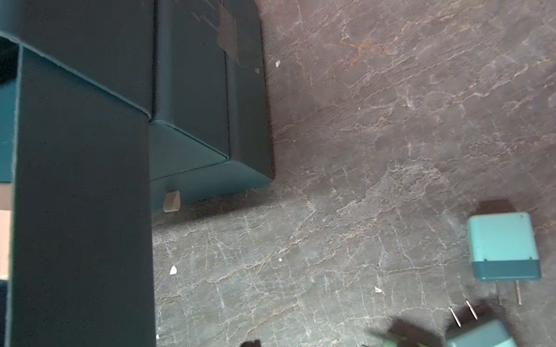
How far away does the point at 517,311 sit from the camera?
0.659 feet

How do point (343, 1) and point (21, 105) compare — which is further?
point (343, 1)

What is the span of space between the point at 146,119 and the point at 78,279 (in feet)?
0.28

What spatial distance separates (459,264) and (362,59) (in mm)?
204

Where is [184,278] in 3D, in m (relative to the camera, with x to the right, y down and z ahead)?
(-0.095, 0.104, 0.336)

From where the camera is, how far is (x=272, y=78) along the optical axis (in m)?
0.35

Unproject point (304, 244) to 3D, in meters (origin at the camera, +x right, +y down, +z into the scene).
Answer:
(0.026, 0.063, 0.287)

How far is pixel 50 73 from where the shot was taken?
137 mm

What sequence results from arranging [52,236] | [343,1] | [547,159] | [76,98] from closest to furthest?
[52,236]
[76,98]
[547,159]
[343,1]

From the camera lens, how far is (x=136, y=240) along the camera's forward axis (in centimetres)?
15.5

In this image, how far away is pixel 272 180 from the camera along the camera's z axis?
0.31m

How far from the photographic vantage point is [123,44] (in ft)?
0.57

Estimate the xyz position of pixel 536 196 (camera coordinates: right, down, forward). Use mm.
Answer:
(205, 17, 212)

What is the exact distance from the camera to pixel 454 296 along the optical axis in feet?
0.73

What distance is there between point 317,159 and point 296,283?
11.4cm

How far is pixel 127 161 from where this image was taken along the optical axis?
162 mm

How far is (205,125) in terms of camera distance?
0.740 feet

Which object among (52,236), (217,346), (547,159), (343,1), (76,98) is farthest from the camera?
(343,1)

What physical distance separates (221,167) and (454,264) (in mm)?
206

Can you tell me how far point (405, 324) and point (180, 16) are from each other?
10.77 inches

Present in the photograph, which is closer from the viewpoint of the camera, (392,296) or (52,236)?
(52,236)

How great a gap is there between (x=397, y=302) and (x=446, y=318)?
0.04 m

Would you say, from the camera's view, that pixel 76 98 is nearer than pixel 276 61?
Yes
